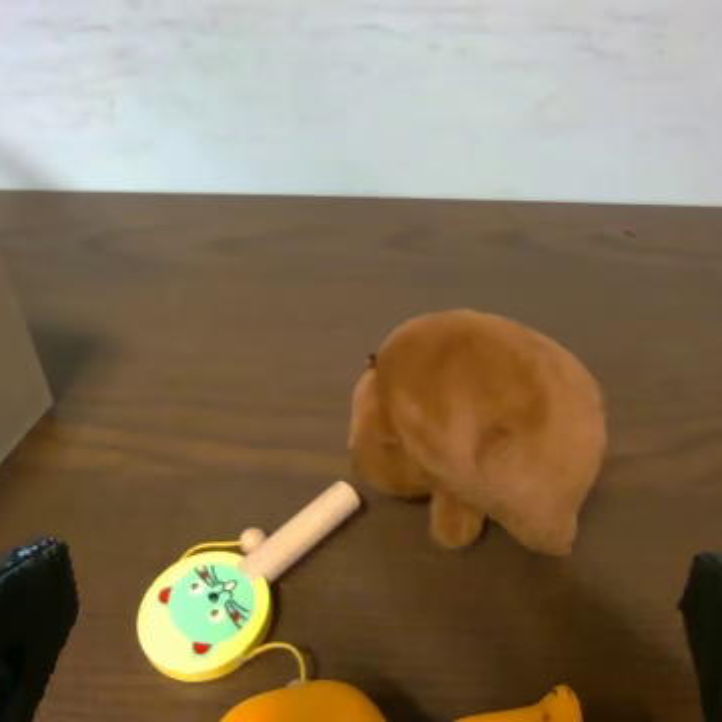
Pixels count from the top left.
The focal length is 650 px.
Q1. Please state where the paddle is relative to the camera as three numbers (x, y, z) in inches, using axes x forward, y right, z up.
A1. (9.5, -2.3, -3.7)

Q2. What are the coordinates, in inches, of the plush in a camera-centered frame with axes x forward, y right, z up?
A2. (9.6, 1.6, -1.0)

